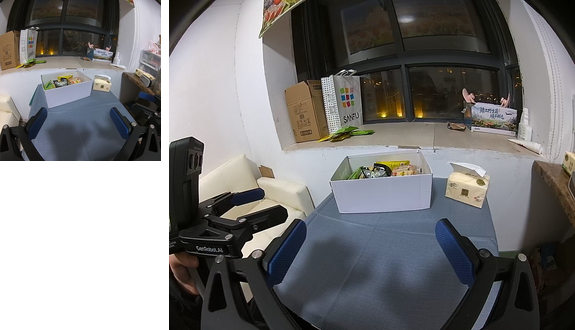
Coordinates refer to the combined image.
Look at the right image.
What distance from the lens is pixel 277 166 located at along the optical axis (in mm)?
1035

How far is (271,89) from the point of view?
74.8 cm

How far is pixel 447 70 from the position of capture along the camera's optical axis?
76.6cm

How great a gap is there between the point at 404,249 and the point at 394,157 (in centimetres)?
35.2

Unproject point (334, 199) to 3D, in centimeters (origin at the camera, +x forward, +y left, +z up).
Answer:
(56.0, 12.7, -8.8)

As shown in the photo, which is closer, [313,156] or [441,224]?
[441,224]

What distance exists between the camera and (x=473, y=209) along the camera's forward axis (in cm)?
39.0

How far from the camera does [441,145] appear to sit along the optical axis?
544 millimetres

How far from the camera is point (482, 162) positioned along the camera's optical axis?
1.564ft

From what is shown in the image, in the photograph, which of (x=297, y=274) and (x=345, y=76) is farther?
(x=345, y=76)

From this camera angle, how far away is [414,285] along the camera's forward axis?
246mm

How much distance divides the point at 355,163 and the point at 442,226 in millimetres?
537

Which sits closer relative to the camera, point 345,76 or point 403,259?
point 403,259

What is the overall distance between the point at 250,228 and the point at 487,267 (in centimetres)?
17.0

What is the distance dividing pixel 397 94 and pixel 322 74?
0.69m

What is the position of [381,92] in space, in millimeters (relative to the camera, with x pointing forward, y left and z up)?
(1044, -93, 615)

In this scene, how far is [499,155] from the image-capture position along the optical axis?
1.419ft
